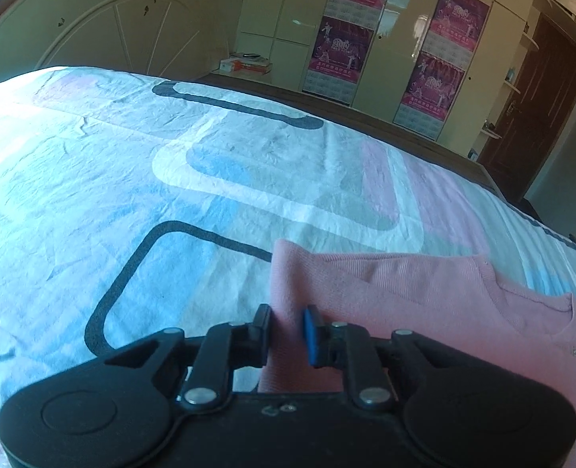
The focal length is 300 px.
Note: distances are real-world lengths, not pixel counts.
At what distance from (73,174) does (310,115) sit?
0.317 metres

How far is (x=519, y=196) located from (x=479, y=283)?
3538mm

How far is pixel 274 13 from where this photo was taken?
1.756 m

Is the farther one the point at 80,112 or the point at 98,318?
the point at 80,112

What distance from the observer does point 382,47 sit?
1.776m

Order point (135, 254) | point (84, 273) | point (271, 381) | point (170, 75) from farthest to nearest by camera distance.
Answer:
point (170, 75) → point (135, 254) → point (84, 273) → point (271, 381)

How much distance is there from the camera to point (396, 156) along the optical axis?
0.364 metres

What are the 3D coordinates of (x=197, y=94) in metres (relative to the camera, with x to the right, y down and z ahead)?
(-0.126, -0.197, 0.370)

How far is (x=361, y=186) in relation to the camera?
0.938 ft

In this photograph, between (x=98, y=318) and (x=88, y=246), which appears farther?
(x=88, y=246)

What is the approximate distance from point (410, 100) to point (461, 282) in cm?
222.0

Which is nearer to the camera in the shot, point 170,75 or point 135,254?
point 135,254

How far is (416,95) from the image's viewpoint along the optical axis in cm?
194.3

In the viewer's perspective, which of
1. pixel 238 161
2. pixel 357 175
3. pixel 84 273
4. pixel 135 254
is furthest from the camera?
pixel 357 175

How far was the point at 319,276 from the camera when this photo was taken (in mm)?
177

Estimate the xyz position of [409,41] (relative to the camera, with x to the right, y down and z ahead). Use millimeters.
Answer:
(883, -1408, 1694)

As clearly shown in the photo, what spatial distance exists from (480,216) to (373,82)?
2038mm

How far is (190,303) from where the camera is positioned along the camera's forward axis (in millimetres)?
156

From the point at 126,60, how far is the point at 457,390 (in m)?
1.306

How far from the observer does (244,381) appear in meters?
0.129

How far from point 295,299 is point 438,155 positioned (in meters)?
1.638

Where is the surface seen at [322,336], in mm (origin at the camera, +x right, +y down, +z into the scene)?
(13, 39, 106)

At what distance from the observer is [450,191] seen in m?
0.337
